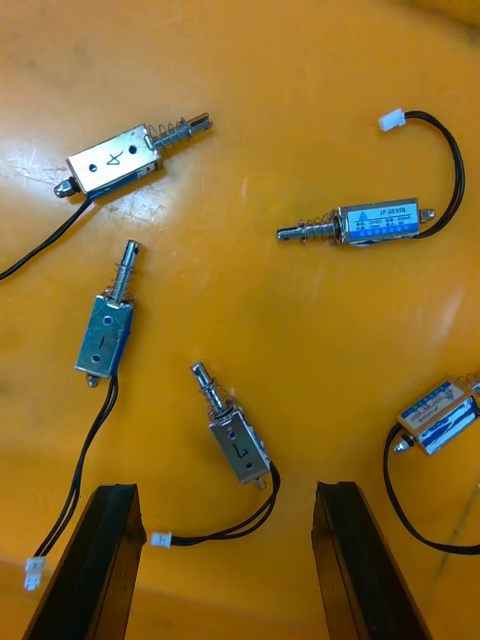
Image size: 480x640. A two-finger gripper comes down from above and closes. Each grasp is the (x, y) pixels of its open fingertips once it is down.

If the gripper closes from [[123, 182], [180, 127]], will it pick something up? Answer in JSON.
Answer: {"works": false, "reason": "too_narrow"}

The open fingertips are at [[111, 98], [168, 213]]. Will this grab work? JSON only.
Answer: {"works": true}

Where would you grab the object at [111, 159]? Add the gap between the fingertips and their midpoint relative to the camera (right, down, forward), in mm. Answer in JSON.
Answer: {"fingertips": [[79, 125], [141, 216]], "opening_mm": 39, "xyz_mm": [-45, -52, 146]}

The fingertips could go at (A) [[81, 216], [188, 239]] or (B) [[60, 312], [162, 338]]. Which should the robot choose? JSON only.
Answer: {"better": "B", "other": "slips"}

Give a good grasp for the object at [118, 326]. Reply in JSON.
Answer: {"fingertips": [[33, 419], [155, 451]]}

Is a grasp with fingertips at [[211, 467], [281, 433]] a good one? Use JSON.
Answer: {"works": true}

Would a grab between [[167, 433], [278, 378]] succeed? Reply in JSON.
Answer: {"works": true}

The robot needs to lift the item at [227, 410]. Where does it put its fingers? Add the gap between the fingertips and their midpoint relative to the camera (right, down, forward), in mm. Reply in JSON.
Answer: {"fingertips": [[187, 436], [266, 395]], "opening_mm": 37, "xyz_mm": [-2, 44, 164]}

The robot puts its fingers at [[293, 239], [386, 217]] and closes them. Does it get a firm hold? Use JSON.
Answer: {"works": false, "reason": "too_narrow"}

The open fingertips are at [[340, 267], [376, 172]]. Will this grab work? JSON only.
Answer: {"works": true}

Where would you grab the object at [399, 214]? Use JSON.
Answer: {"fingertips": [[336, 178], [344, 276]]}

